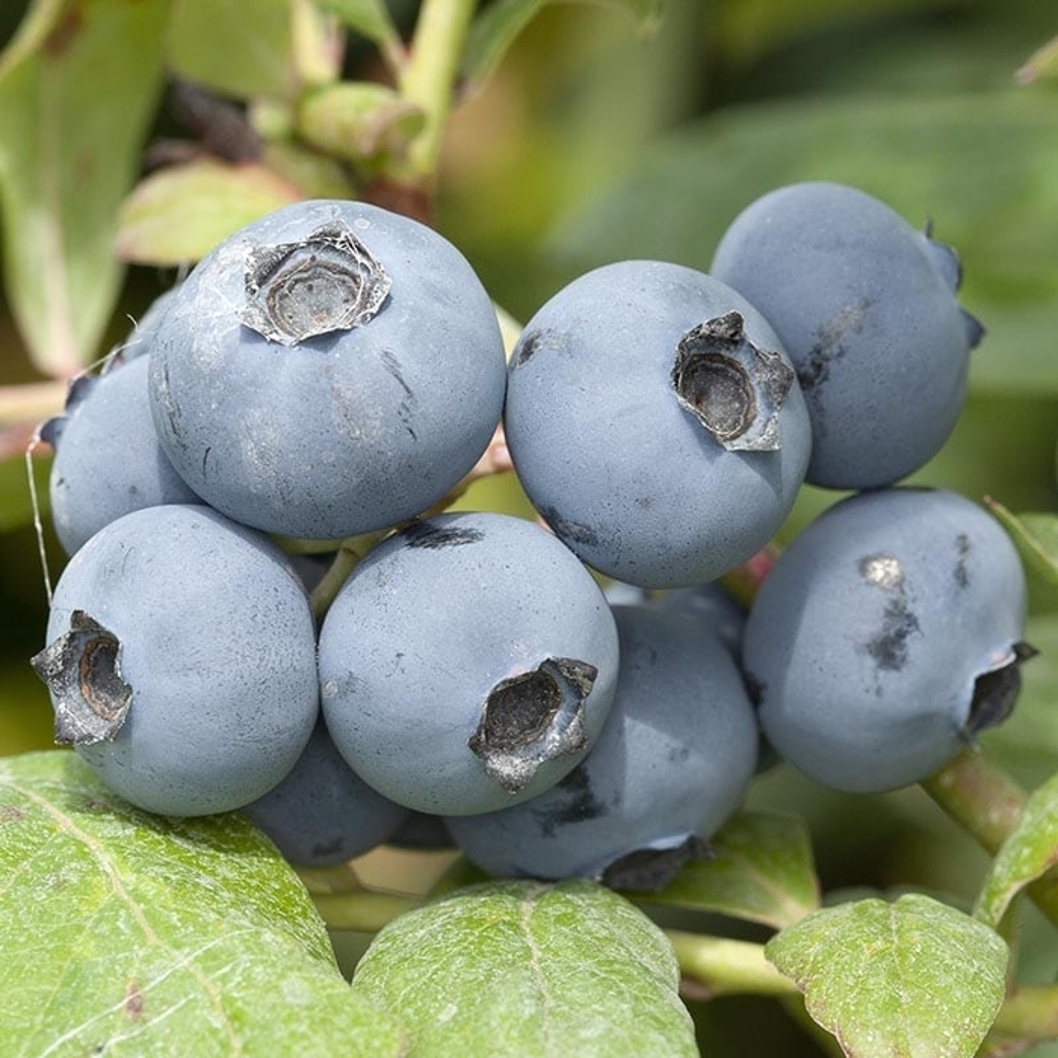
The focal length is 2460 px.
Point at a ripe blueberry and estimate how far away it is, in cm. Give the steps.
Position in the image: (656, 422)
Edges: (590, 274), (720, 573)
Apparent size = √((720 − 590)² + (573 − 274)²) = 326 px
True size ≈ 1.5 cm
Distance from the camera = focal length × true size ÷ apparent size = 2460 × 1.5 ÷ 326 = 11.3 cm
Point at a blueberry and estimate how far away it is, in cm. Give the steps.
Position in the image: (328, 372)
Edges: (159, 433), (494, 312)
Apparent size = √((494 − 159)² + (433 − 312)²) = 356 px
True size ≈ 1.6 cm
Distance from the camera = focal length × true size ÷ apparent size = 2460 × 1.6 ÷ 356 = 11.1 cm
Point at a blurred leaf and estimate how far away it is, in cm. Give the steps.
Position in the image: (195, 209)
Edges: (117, 241), (284, 180)
Apparent size = √((284 − 117)² + (241 − 180)²) = 178 px
True size ≈ 1.1 cm
Distance from the camera = focal length × true size ÷ apparent size = 2460 × 1.1 ÷ 178 = 15.2 cm
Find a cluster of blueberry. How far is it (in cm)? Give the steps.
Position in the image: (502, 599)
Edges: (64, 576), (978, 508)
Apparent size = √((978 − 64)² + (576 − 508)²) = 917 px
True size ≈ 4.3 cm
Distance from the camera = focal length × true size ÷ apparent size = 2460 × 4.3 ÷ 917 = 11.5 cm
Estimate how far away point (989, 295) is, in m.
0.176
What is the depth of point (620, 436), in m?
0.112
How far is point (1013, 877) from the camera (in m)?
0.120
